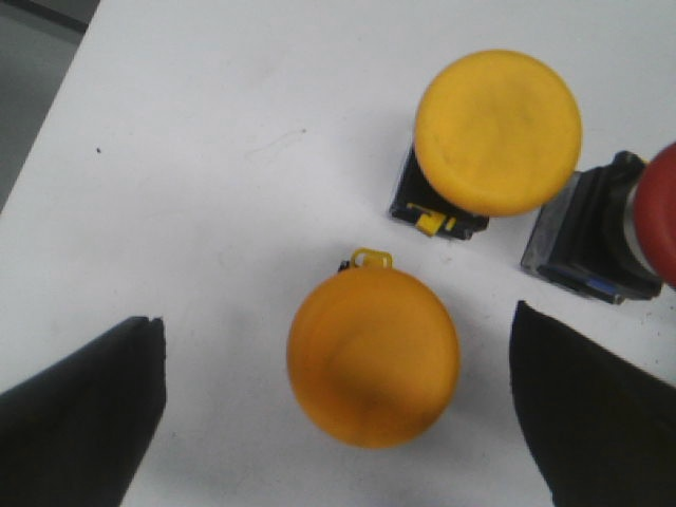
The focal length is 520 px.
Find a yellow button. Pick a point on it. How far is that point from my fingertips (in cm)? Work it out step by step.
Where the fingertips would meet: at (337, 380), depth ≈ 11.6 cm
Yellow button: at (499, 124), depth ≈ 11.8 cm
Ahead = object depth − fingertip depth = 11.8 − 11.6 = 0.2 cm
Right of the fingertips ≈ 3.7 cm
Down from the fingertips ≈ -5.7 cm
Straight-line distance = √(ahead² + right² + down²) = √(0.2² + 3.7² + (-5.7)²) = 6.8 cm
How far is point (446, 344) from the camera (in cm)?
11.4
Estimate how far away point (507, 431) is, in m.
0.184
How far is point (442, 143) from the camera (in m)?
0.117
